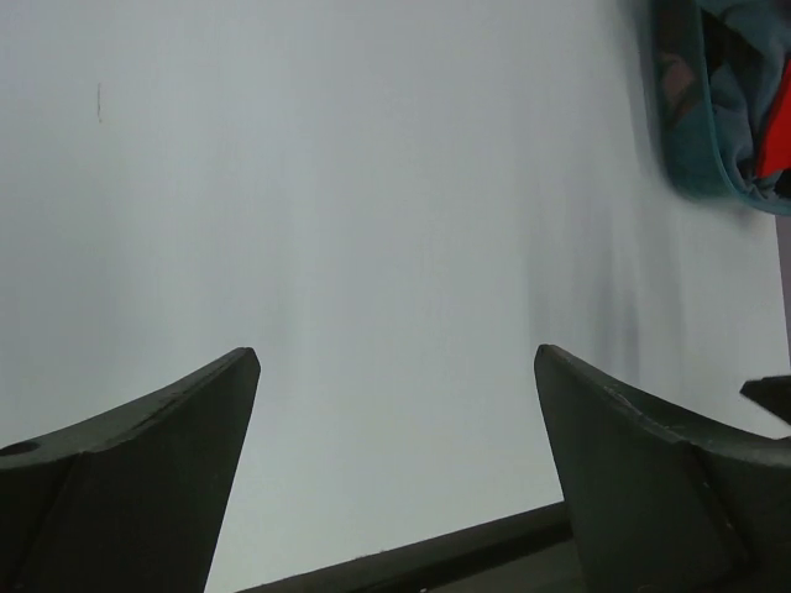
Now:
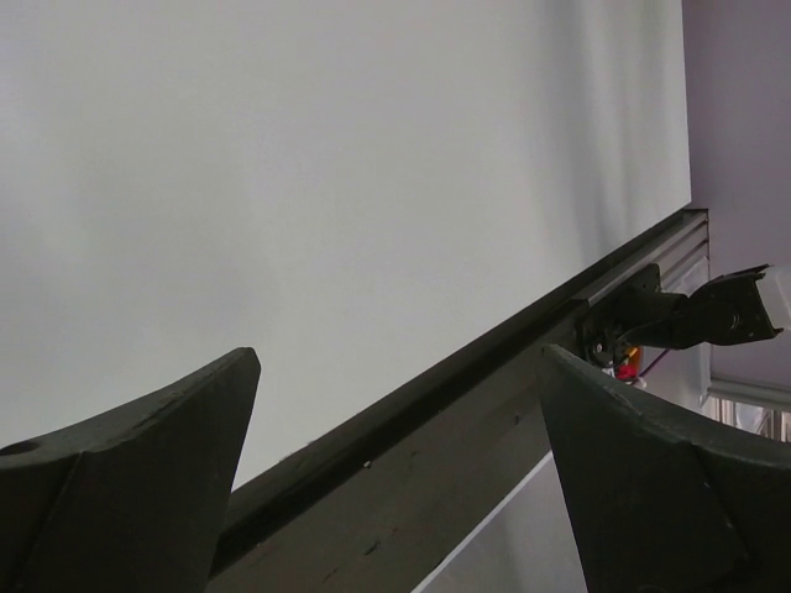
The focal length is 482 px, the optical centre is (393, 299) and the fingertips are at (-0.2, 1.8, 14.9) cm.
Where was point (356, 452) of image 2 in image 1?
[412, 580]
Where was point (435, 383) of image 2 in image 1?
[495, 540]
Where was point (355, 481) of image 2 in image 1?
out of view
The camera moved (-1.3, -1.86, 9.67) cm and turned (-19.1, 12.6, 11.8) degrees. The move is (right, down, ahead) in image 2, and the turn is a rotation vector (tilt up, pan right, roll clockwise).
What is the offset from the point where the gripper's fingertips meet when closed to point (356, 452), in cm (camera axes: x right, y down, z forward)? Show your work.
Match in image 1: (412, 580)
Lens distortion: small
Without the rotation = (412, 580) rotated by (19.1, -12.6, -11.8) degrees = (345, 397)
Disparity in y = 397 - 452 = -55 px
Pixels from centre = 397 - 299 = 98 px
Depth = (focal length * move down - pixels from centre * move ahead) / disparity = (482 * (-1.86) - 98 * 9.67) / (-55) = (-896.52 - 947.66) / (-55) = -1844.18 / (-55) = 33.5 cm
Right of the camera = (x - centre x) * depth / focal length = (356 - 393) * 33.5 / 482 = -2.6 cm
Down from the camera = (y - centre y) * depth / focal length = (452 - 299) * 33.5 / 482 = 10.6 cm
From the fingertips = (right, down, depth) - fingertips = (-2.6, 10.6, 33.5) - (-0.2, 1.8, 14.9) = (-2.4, 8.8, 18.6) cm
Between the fingers? no
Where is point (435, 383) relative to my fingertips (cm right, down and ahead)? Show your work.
Match in image 1: (495, 540)
Lens distortion: small
Without the rotation = (495, 540) rotated by (19.1, -12.6, -11.8) degrees = (409, 347)
Disparity in y = 347 - 383 = -36 px
Pixels from centre = 347 - 299 = 48 px
Depth = (focal length * move down - pixels from centre * move ahead) / disparity = (482 * (-1.86) - 48 * 9.67) / (-36) = (-896.52 - 464.16) / (-36) = -1360.68 / (-36) = 37.8 cm
Right of the camera = (x - centre x) * depth / focal length = (435 - 393) * 37.8 / 482 = 3.3 cm
Down from the camera = (y - centre y) * depth / focal length = (383 - 299) * 37.8 / 482 = 6.6 cm
From the fingertips = (right, down, depth) - fingertips = (3.3, 6.6, 37.8) - (-0.2, 1.8, 14.9) = (3.5, 4.8, 22.9) cm
Between the fingers? no
